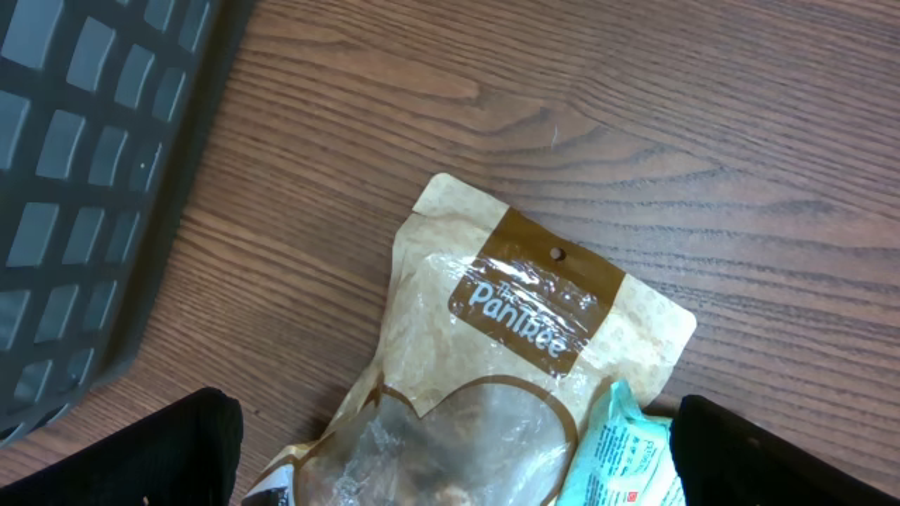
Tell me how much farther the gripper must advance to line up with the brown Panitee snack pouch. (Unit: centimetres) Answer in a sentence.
The gripper's remaining advance to be level with the brown Panitee snack pouch is 11.6 centimetres.

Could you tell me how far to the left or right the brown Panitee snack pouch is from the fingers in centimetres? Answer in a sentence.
To line the gripper up with the brown Panitee snack pouch, it needs to move 3.6 centimetres right.

